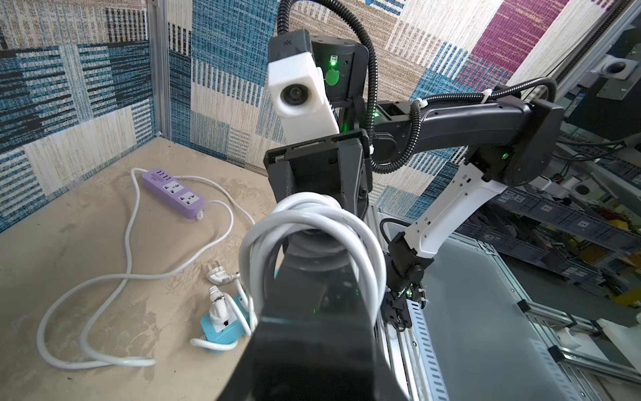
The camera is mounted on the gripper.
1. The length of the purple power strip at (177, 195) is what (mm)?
I'd say 162 millimeters.
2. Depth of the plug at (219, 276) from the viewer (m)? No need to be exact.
The camera is 0.43 meters from the plug at (219, 276).
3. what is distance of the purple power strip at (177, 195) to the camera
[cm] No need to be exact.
About 52 centimeters from the camera.
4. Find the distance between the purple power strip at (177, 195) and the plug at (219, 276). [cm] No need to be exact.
That's roughly 21 centimeters.
